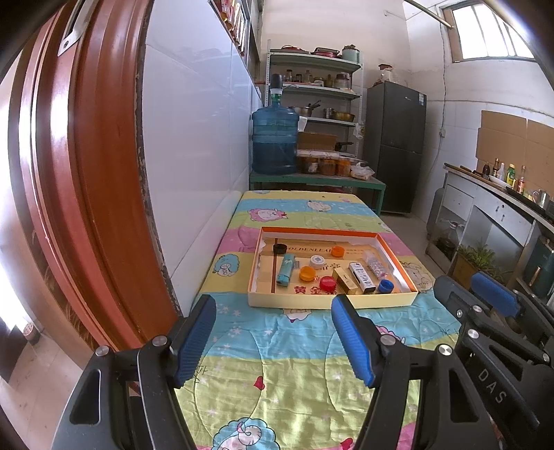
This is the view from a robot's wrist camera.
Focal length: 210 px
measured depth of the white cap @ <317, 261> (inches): 16.3
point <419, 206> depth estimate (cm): 207.1
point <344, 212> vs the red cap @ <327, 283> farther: point <344, 212>
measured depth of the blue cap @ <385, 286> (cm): 35.8
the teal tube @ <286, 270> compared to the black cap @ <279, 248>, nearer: teal tube
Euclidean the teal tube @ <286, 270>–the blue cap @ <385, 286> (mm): 194
